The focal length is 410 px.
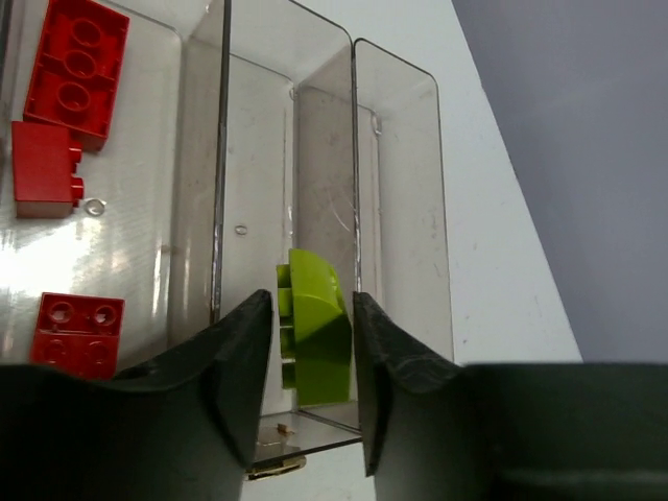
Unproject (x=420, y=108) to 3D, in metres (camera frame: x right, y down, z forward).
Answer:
(0.067, -0.105, 0.291)

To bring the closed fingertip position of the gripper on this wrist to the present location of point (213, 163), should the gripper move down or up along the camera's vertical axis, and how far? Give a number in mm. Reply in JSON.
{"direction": "up", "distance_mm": 57}

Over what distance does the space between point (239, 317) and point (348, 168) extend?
0.461 ft

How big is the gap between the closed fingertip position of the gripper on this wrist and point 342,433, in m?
0.092

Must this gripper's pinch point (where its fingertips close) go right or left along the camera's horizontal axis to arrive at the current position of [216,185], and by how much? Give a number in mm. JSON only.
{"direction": "left", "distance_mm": 42}

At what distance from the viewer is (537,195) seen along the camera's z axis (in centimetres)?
50.0

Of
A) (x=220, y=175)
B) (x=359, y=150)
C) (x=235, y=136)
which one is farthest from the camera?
(x=359, y=150)

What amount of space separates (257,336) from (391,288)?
19.0 centimetres

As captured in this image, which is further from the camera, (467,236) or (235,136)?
(467,236)

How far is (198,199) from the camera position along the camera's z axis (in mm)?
192

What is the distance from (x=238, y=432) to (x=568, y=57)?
0.495 meters

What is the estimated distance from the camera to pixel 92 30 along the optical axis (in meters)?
0.187

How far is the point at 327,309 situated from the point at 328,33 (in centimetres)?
17.4

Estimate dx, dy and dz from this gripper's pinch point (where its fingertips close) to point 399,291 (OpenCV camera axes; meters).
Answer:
(0.057, 0.010, 0.141)

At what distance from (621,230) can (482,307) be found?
213 mm

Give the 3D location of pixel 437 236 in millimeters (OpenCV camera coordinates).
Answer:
(74, -12, 271)

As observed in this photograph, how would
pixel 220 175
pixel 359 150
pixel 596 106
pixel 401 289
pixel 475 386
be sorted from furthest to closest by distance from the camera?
pixel 596 106 > pixel 359 150 > pixel 401 289 > pixel 220 175 > pixel 475 386

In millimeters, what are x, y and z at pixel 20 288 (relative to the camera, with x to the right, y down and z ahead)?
(-133, 15, 177)

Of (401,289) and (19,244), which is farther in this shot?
(401,289)

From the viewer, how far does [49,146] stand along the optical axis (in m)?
0.162

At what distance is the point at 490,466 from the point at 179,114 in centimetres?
23.9

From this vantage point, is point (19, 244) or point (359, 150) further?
point (359, 150)

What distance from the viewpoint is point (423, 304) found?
0.268 meters

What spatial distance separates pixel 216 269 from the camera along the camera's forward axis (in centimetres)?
17.0

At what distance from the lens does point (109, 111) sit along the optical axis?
18.6 centimetres

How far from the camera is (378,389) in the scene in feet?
0.255

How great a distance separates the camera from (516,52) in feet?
1.494
